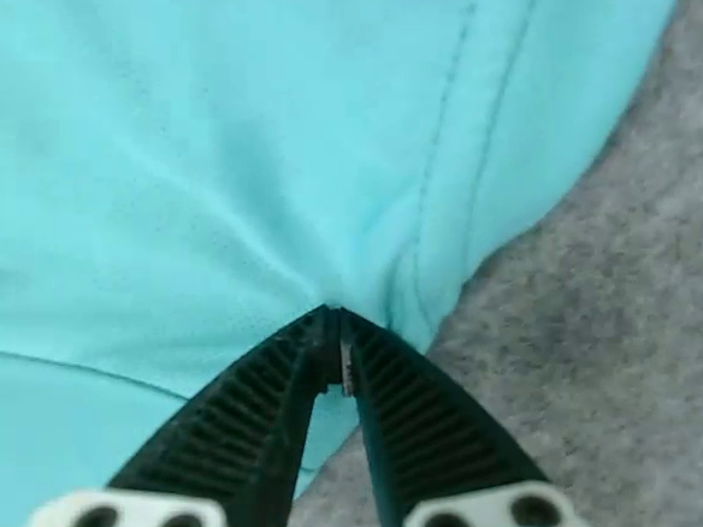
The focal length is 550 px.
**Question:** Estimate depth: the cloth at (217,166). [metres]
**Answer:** Roughly 0.111 metres.

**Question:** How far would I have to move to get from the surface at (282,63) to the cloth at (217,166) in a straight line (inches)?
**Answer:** Straight line: 1.0 inches.

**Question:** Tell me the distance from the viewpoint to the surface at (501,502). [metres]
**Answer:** The surface at (501,502) sits about 0.076 metres away.

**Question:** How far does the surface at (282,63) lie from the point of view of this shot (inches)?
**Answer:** Close to 4.0 inches.

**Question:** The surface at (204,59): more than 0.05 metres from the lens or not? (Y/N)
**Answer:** Y

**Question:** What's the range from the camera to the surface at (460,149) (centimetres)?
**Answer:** Maybe 10.3 centimetres.

